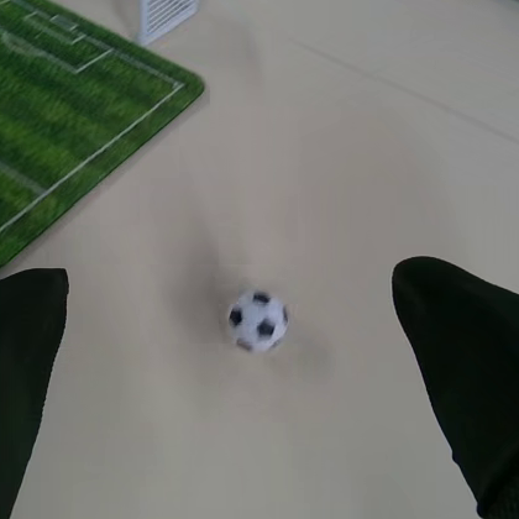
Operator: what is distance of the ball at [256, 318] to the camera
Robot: The depth is 17.6 cm.
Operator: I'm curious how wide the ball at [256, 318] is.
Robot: roughly 2.2 cm
